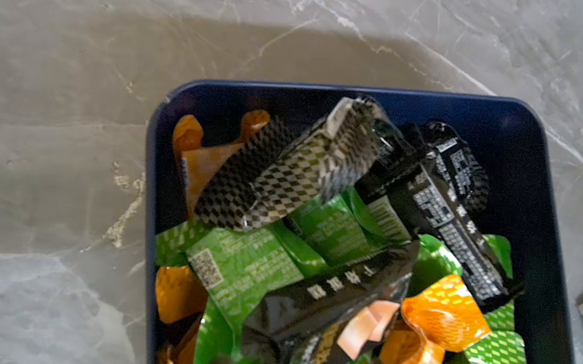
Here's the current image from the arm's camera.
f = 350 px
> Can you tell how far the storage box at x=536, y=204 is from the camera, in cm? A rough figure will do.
~18 centimeters.
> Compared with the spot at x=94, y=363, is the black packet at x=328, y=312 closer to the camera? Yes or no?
Yes.
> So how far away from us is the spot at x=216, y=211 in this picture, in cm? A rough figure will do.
~14 centimeters.
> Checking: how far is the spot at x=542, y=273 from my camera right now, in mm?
~175 millimeters.
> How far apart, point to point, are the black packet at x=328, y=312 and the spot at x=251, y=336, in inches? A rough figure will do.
~1 inch.
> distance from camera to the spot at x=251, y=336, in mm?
~118 millimeters.
